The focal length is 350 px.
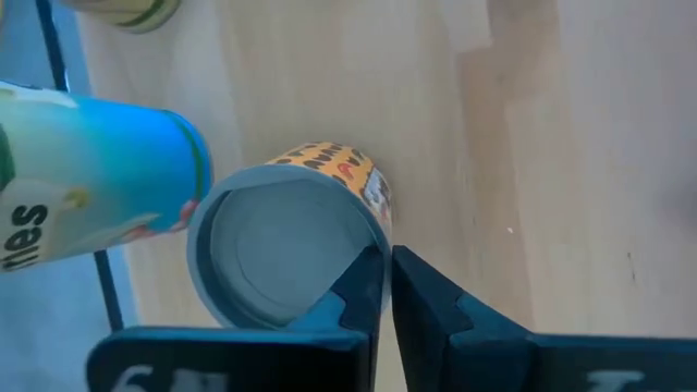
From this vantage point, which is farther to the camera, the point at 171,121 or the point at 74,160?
the point at 171,121

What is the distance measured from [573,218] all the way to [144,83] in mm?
311

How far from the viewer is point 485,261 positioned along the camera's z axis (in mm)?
297

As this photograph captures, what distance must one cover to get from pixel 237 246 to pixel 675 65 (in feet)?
1.049

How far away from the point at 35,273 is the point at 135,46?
2.033 m

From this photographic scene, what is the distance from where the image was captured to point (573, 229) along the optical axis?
277mm

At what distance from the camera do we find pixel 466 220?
0.154 m

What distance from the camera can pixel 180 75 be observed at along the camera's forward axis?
7.27 inches

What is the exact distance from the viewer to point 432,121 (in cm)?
15.4

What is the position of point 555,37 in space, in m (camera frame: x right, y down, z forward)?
(0.157, -0.125, 0.268)

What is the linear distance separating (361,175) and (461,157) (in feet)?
0.178

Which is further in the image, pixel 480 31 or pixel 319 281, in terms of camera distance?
pixel 480 31

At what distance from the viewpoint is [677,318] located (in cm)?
26.4

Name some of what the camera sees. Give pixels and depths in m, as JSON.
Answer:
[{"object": "blue can", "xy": [99, 180], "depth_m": 0.126}]

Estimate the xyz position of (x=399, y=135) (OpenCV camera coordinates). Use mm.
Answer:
(21, -29, 158)

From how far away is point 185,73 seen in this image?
18.4 cm

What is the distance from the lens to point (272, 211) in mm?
120

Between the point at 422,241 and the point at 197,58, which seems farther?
the point at 197,58
